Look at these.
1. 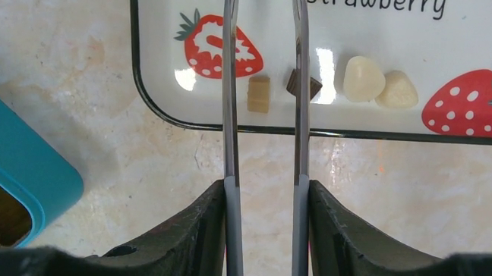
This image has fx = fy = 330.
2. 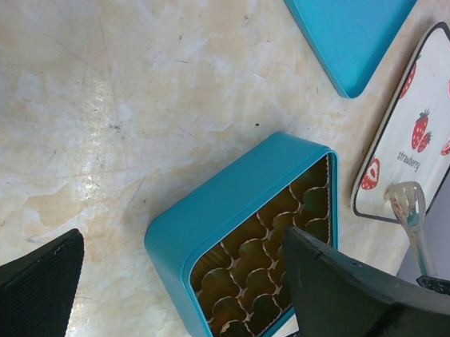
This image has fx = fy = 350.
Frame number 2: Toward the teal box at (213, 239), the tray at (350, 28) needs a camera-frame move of 147 mm to the left, 200 mm down and 92 mm back.
